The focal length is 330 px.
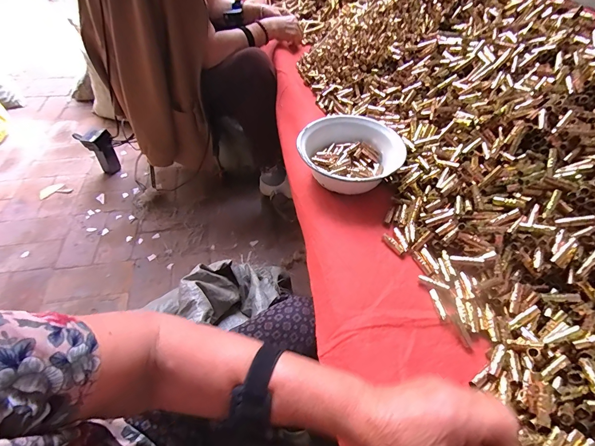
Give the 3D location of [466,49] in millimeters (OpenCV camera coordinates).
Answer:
(344, -354, 669)

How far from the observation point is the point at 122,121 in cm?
120.2

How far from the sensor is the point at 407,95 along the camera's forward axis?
668 millimetres

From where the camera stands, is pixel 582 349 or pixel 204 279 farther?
pixel 204 279

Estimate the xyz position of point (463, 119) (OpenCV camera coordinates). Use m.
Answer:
(0.285, -0.177, 0.564)

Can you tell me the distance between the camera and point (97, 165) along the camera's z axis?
1.302m

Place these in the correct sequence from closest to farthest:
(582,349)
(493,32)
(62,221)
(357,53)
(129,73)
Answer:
(582,349) → (493,32) → (357,53) → (129,73) → (62,221)

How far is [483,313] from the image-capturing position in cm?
40.8

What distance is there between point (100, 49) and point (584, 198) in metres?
1.140

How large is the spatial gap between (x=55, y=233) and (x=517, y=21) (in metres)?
1.370

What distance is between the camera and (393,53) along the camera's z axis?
2.453 ft

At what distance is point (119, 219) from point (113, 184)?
20.6cm

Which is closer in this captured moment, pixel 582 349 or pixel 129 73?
pixel 582 349

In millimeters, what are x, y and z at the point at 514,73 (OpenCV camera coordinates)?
(389, -267, 587)

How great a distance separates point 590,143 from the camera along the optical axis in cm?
44.9

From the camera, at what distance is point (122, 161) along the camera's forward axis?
1316mm

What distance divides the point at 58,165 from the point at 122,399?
136.3 centimetres

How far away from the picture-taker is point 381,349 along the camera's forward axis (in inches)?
14.98

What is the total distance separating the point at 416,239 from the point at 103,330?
1.313ft

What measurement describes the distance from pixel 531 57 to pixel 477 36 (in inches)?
5.41

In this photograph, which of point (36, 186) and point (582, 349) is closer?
point (582, 349)

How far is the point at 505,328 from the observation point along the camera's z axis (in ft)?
1.288

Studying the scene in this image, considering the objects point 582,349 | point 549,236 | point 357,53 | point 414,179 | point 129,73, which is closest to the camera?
point 582,349
